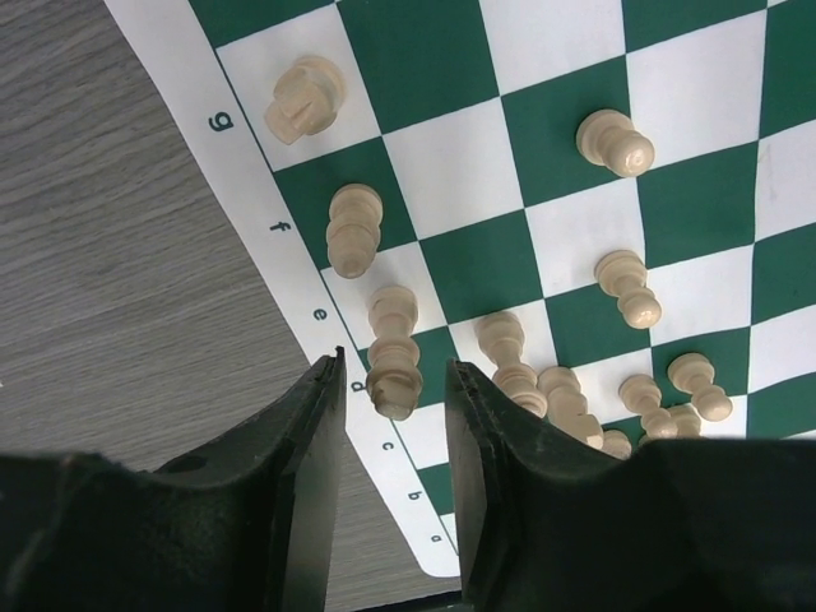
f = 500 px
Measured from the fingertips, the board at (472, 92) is 0.085 m away.
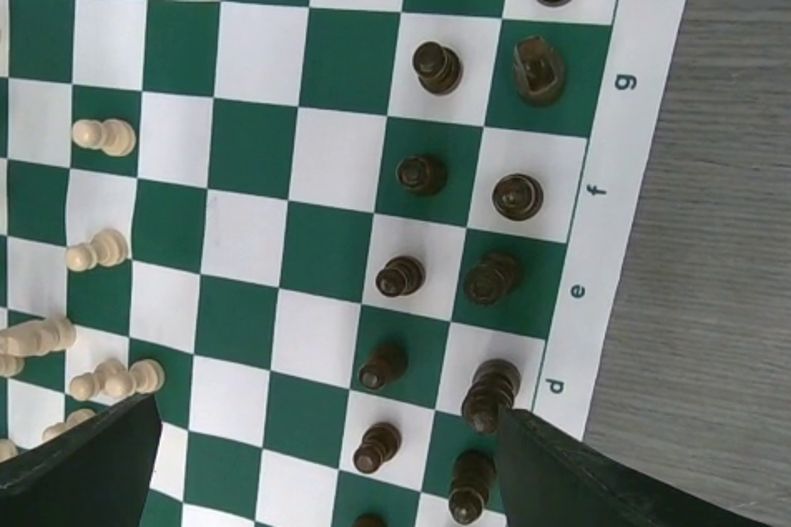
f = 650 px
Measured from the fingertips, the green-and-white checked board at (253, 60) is 0.175 m away.
